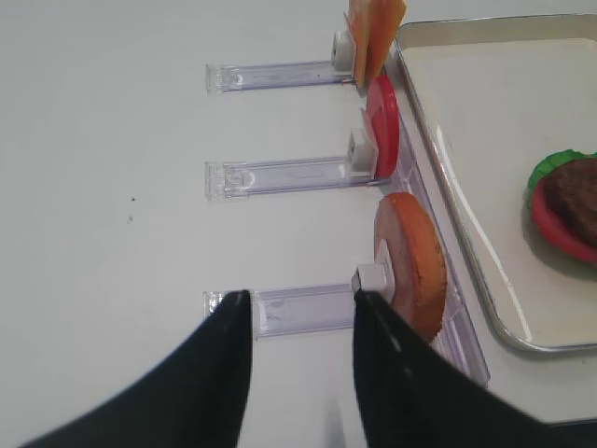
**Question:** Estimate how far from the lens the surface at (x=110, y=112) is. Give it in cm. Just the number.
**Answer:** 45.6

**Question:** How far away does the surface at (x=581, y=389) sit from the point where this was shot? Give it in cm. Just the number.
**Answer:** 30.3

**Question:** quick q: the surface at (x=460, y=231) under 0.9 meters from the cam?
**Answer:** yes

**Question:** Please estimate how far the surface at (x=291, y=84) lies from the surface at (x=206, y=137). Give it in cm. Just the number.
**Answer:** 11.0

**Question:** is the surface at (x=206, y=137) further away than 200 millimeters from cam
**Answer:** yes

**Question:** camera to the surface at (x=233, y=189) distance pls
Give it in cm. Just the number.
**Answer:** 39.8

